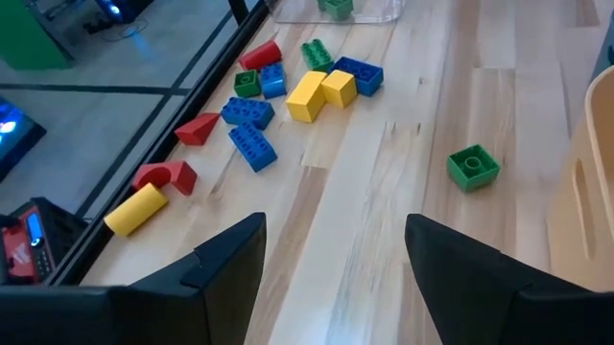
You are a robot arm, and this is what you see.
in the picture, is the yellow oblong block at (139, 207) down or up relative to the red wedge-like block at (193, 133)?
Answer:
Down
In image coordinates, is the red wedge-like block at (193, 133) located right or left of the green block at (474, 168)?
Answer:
Left
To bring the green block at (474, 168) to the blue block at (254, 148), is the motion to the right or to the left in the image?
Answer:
Left
